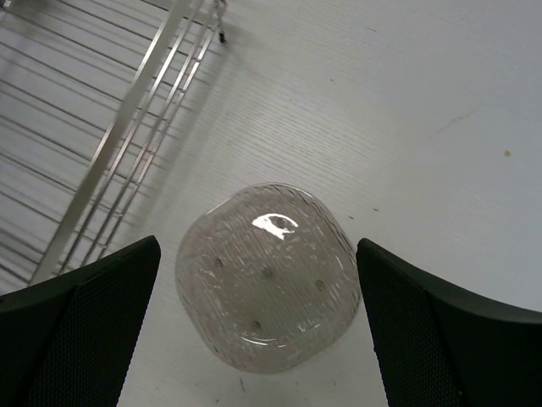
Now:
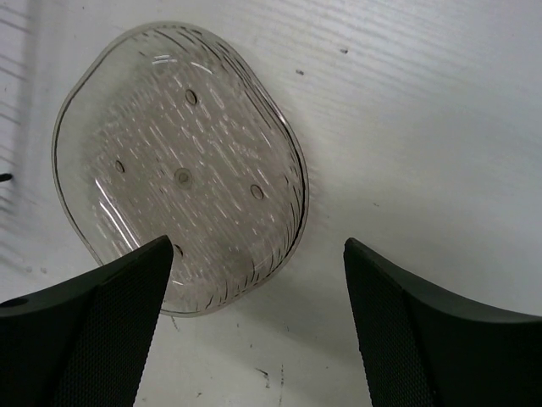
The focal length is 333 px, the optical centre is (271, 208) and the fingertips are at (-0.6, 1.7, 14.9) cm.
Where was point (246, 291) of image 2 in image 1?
[307, 356]
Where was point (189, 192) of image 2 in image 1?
[270, 283]
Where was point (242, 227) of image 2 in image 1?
[308, 309]
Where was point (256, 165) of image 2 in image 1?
[321, 268]
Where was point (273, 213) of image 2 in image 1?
[332, 300]
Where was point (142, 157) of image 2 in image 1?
[238, 258]
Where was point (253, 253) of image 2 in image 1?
[315, 327]
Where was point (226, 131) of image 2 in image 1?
[303, 245]
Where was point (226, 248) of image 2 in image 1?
[294, 324]
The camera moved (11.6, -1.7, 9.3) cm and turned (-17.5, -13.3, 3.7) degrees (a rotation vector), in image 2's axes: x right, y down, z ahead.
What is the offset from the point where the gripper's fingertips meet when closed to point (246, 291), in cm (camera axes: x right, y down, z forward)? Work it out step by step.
Same point in image 1: (307, 356)
Lens distortion: small
Without the rotation = (307, 356) rotated by (17.5, 13.3, -3.7) degrees = (389, 245)
Shift in x = 389 - 246 = 143 px
Pixels from centre = 389 - 271 = 118 px
Depth = (focal length * move right - pixels from centre * move ahead) / shift = (333 * 11.6 - 118 * 9.3) / 143 = (3862.8 - 1097.4) / 143 = 2765.4 / 143 = 19.3 cm
Right of the camera = (x - centre x) * depth / focal length = (246 - 271) * 19.3 / 333 = -1.4 cm
Down from the camera = (y - centre y) * depth / focal length = (291 - 208) * 19.3 / 333 = 4.8 cm
Offset = (right, down, depth) - fingertips = (-1.4, 4.8, 19.3) - (-0.6, 1.7, 14.9) = (-0.8, 3.1, 4.4) cm
Between the fingers? no
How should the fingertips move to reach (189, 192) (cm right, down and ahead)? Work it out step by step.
Same point in image 1: (270, 283)
Lens distortion: small
Without the rotation = (270, 283) rotated by (17.5, 13.3, -3.7) degrees = (350, 178)
Shift in x = 350 - 189 = 161 px
Pixels from centre = 350 - 271 = 79 px
Depth = (focal length * move right - pixels from centre * move ahead) / shift = (333 * 11.6 - 79 * 9.3) / 161 = (3862.8 - 734.7) / 161 = 3128.1 / 161 = 19.4 cm
Right of the camera = (x - centre x) * depth / focal length = (189 - 271) * 19.4 / 333 = -4.8 cm
Down from the camera = (y - centre y) * depth / focal length = (192 - 208) * 19.4 / 333 = -0.9 cm
Offset = (right, down, depth) - fingertips = (-4.8, -0.9, 19.4) - (-0.6, 1.7, 14.9) = (-4.2, -2.6, 4.5) cm
Between the fingers? no
